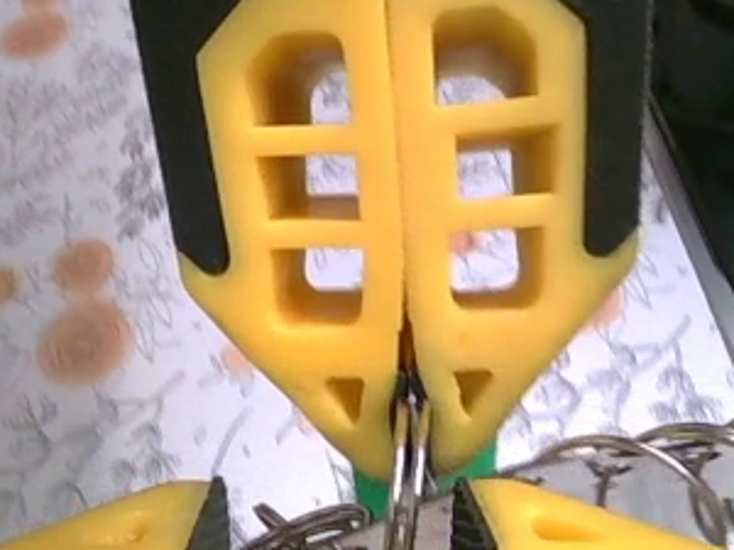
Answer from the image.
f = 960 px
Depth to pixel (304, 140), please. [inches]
~3.9 inches
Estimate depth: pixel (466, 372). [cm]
~11.4 centimeters
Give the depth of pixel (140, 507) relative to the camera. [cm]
~8.6 centimeters
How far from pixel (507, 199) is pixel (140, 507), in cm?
~4.8 centimeters
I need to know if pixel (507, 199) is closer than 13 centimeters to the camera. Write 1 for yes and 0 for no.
1
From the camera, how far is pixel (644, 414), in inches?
~14.3 inches
